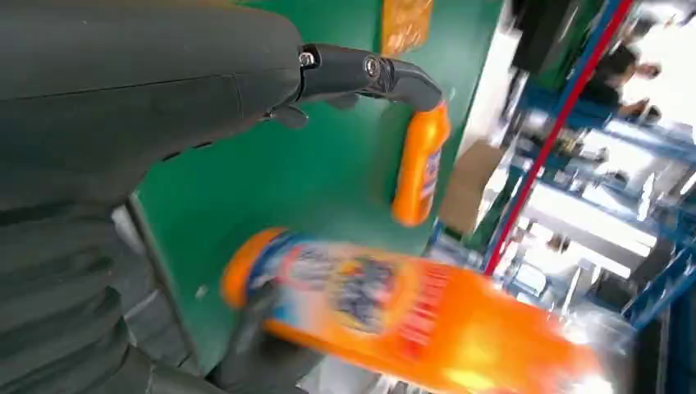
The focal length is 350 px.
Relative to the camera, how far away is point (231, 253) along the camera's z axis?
0.37 meters

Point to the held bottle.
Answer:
(410, 316)

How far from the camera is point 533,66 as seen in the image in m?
0.72
